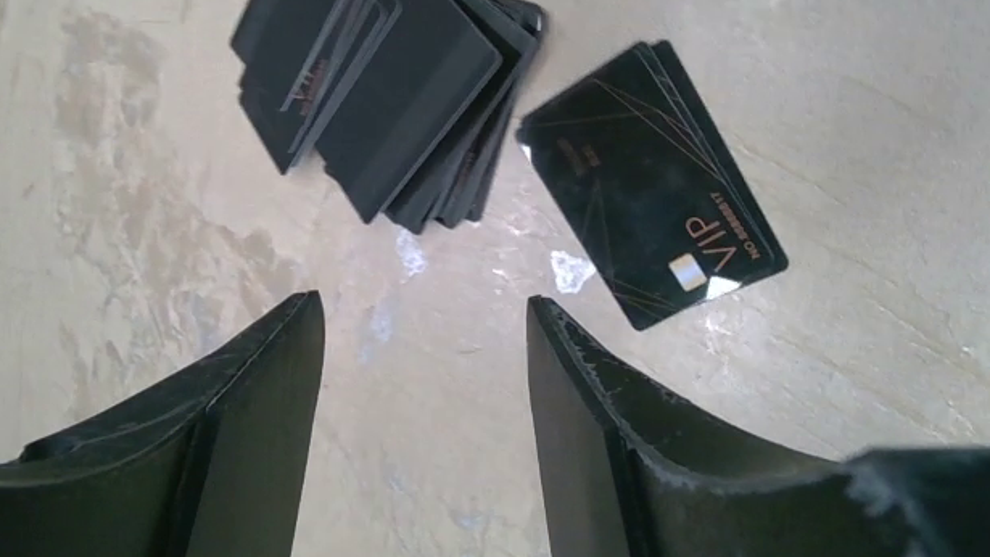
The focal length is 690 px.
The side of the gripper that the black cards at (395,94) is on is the left.
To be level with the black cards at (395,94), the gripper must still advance 12.0 centimeters.
